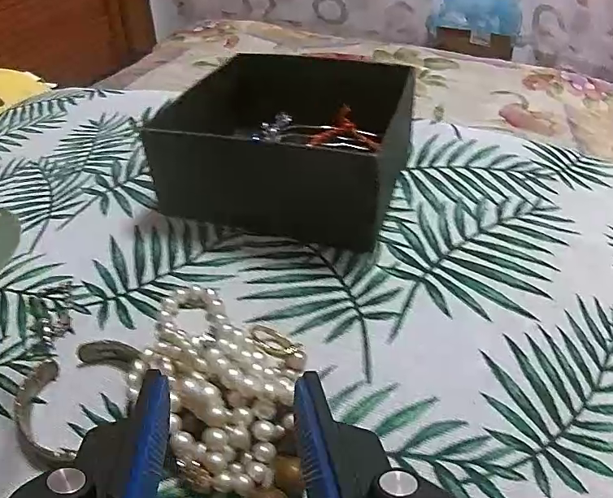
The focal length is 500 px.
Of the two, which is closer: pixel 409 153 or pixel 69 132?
pixel 409 153

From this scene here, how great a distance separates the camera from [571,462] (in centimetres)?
16.1

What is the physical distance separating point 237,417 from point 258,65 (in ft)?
0.828

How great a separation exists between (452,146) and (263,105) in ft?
0.444

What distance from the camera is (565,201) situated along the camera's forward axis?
28.8cm

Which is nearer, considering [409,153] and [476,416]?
[476,416]

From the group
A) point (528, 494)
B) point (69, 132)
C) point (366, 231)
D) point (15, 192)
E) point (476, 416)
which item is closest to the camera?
point (528, 494)

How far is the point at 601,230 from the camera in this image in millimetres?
265

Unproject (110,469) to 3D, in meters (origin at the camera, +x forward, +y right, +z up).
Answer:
(0.079, -0.034, -0.040)

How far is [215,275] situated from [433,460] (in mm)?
136

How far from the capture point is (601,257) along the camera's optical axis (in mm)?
247

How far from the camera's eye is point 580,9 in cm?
164.0

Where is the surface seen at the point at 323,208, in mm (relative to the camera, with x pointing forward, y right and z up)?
(242, 8, 20)

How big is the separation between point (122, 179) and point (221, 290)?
0.135 m

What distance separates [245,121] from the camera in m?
0.356

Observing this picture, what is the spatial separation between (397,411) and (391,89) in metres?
0.210

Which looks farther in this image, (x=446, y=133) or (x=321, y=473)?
(x=446, y=133)

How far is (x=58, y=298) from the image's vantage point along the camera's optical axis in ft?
0.764

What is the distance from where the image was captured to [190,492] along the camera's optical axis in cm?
15.8

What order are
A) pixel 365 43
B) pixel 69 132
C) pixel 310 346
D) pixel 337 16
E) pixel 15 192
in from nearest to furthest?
pixel 310 346
pixel 15 192
pixel 69 132
pixel 365 43
pixel 337 16

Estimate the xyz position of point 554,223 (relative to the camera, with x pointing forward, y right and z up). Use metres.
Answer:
(0.269, 0.147, 0.015)

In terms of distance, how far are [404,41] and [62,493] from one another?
7.244 ft

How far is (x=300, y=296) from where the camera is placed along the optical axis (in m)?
0.232
